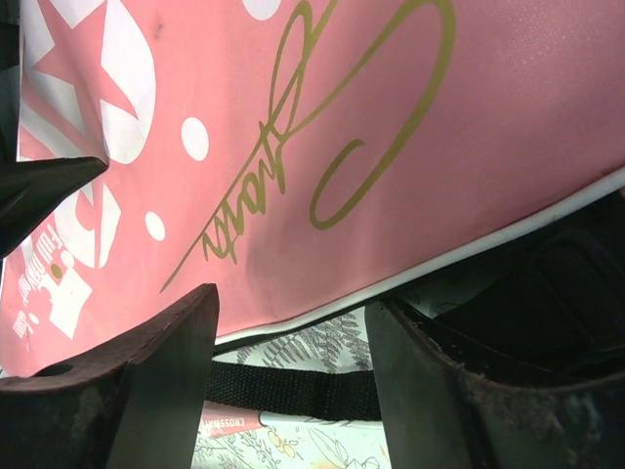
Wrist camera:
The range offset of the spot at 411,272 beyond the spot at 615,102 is 3.5 centimetres.
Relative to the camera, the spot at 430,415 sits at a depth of 8.2 centimetres.
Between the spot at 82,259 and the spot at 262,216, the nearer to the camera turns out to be the spot at 262,216.
